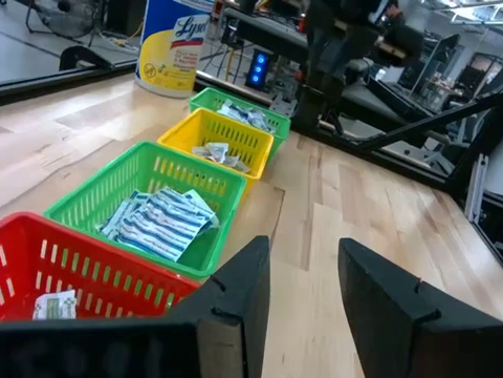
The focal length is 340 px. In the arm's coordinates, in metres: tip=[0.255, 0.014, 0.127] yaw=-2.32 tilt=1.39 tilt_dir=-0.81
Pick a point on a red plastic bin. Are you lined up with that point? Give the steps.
Red plastic bin: at (27, 258)
Where the gripper would land if lowered straight down: below the image
Error right in the image ≈ -0.136 m
Error up in the image ≈ 0.081 m
Image right, in the arm's axes = (cos(yaw), sin(yaw)) = (cos(-2.32), sin(-2.32)) = (-0.681, -0.732)
Image up, in the arm's axes = (-sin(yaw), cos(yaw)) = (0.732, -0.681)
Move = error right × image right + error up × image up = -0.136 × (-0.681, -0.732) + 0.081 × (0.732, -0.681) = (0.152, 0.044) m
Goal = tip + move = (0.255, 0.014) + (0.152, 0.044) = (0.407, 0.058) m
Distance to move = √(0.152² + 0.044²) = 0.158 m
Lined up (within 0.02 m)? 0.158 ≥ 0.02, so no
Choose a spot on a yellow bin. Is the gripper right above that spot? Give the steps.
Yellow bin: at (206, 126)
Where the gripper would land if lowered straight down: below the image
Error right in the image ≈ -0.074 m
Error up in the image ≈ 0.387 m
Image right, in the arm's axes = (cos(yaw), sin(yaw)) = (cos(-2.32), sin(-2.32)) = (-0.681, -0.732)
Image up, in the arm's axes = (-sin(yaw), cos(yaw)) = (0.732, -0.681)
Move = error right × image right + error up × image up = -0.074 × (-0.681, -0.732) + 0.387 × (0.732, -0.681) = (0.334, -0.209) m
Goal = tip + move = (0.255, 0.014) + (0.334, -0.209) = (0.589, -0.195) m
Distance to move = √(0.334² + (-0.209)²) = 0.394 m
Lined up (within 0.02 m)? 0.394 ≥ 0.02, so no
